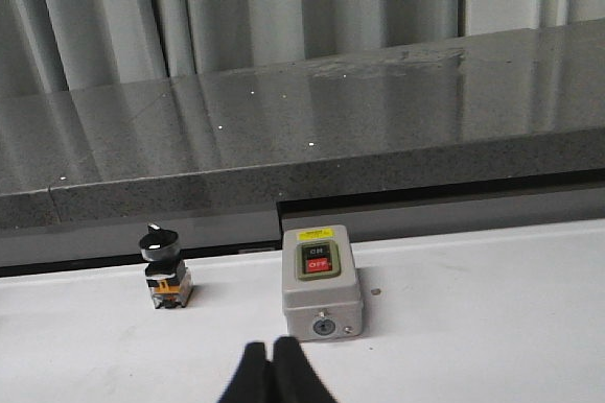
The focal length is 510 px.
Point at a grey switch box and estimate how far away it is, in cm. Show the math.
Position in the image: (323, 303)
Edges: (282, 287), (358, 279)
Size in pixels = √((358 − 282)² + (287 − 279)²) = 76 px
Real size ≈ 5.6 cm
Distance = focal length × real size ÷ size in pixels = 510 × 5.6 ÷ 76 = 37.6 cm
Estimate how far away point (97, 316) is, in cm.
47.0
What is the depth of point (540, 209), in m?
0.499
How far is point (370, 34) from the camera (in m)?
1.050
